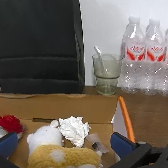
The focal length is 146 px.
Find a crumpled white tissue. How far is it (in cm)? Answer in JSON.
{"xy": [74, 130], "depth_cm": 23.5}
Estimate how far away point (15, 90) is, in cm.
43.6
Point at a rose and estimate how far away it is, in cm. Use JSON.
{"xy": [9, 123], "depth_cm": 25.8}
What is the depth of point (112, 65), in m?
0.370
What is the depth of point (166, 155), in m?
0.063
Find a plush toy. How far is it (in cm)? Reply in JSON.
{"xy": [60, 151], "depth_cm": 18.8}
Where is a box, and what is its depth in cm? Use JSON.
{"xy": [52, 102], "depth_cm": 30.5}
